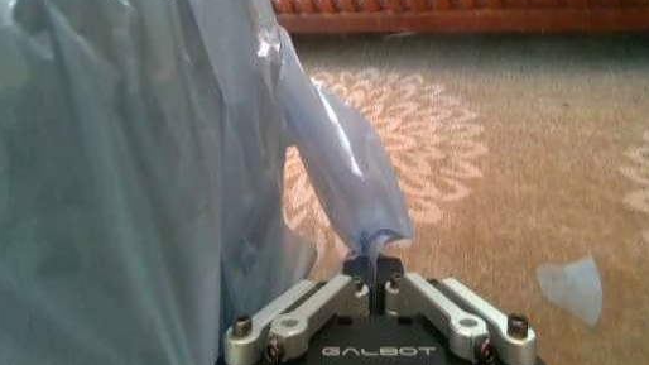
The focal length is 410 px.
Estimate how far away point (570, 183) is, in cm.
47.9
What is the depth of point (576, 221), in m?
0.431
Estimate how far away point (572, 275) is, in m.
0.379
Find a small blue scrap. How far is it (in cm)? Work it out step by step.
Location: (571, 284)
Edges: (546, 298), (602, 289)
Span in the image = sqrt((602 - 546)^2 + (298 - 289)^2) = 57 px
Real span ≈ 5.0 cm
Depth = focal length * real span / span in the image = 410 * 5.0 / 57 = 36.0 cm
